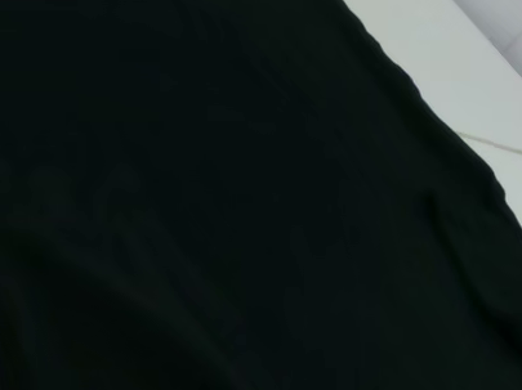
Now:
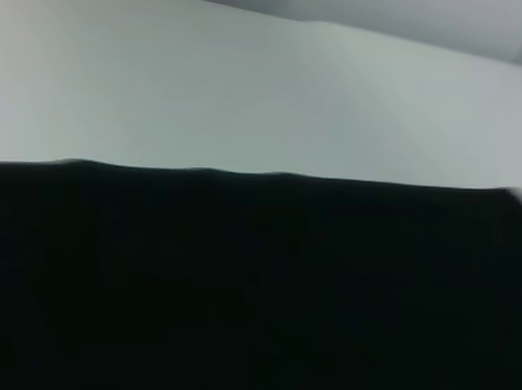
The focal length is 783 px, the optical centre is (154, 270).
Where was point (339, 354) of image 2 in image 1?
[132, 13]
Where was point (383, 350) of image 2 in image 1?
[168, 22]
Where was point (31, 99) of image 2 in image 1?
out of view
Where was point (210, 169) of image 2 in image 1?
out of view
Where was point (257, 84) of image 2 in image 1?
out of view
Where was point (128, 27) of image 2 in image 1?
out of view
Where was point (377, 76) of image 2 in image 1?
out of view
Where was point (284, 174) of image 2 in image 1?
out of view
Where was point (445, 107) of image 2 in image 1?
out of view
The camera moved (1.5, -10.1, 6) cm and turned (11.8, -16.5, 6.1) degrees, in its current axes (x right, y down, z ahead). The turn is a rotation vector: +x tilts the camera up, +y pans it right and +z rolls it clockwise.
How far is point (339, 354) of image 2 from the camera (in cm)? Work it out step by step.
In image 1: (132, 13)
Lens distortion: small
With the camera's turn undone = (132, 13) rotated by (-11.8, 16.5, -6.1) degrees = (340, 170)
Disparity in y = 170 - 354 = -184 px
Pixels from centre = 170 - 270 = -100 px
Depth = (focal length * move down - pixels from centre * move ahead) / disparity = (783 * (-10.1) - (-100) * 6) / (-184) = (-7908.3 - (-600)) / (-184) = -7308.3 / (-184) = 39.7 cm
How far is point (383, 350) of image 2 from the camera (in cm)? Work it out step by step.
In image 1: (168, 22)
Lens distortion: small
With the camera's turn undone = (168, 22) rotated by (-11.8, 16.5, -6.1) degrees = (377, 173)
Disparity in y = 173 - 350 = -177 px
Pixels from centre = 173 - 270 = -97 px
Depth = (focal length * move down - pixels from centre * move ahead) / disparity = (783 * (-10.1) - (-97) * 6) / (-177) = (-7908.3 - (-582)) / (-177) = -7326.3 / (-177) = 41.4 cm
